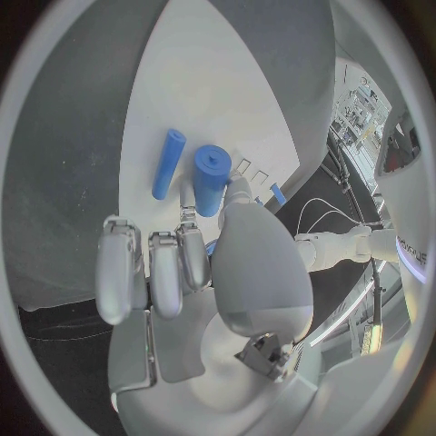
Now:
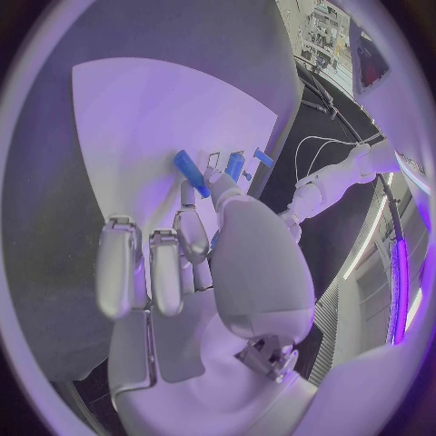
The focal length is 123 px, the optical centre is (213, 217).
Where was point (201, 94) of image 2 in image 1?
[259, 99]
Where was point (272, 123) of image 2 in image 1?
[294, 167]
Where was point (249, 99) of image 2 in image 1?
[287, 133]
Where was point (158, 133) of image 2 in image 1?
[215, 102]
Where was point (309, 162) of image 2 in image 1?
[312, 221]
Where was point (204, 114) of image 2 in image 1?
[254, 119]
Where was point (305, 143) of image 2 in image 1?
[314, 203]
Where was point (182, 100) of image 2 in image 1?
[244, 91]
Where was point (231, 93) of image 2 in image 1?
[278, 116]
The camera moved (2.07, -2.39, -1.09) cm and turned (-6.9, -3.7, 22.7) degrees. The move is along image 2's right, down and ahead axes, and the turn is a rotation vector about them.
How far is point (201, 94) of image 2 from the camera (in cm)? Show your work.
Same point in image 1: (259, 99)
Lens distortion: too large to triangulate
Estimated depth ≈ 9.2 cm
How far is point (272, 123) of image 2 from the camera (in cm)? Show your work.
Same point in image 1: (294, 167)
Lens distortion: too large to triangulate
Estimated depth ≈ 25.7 cm
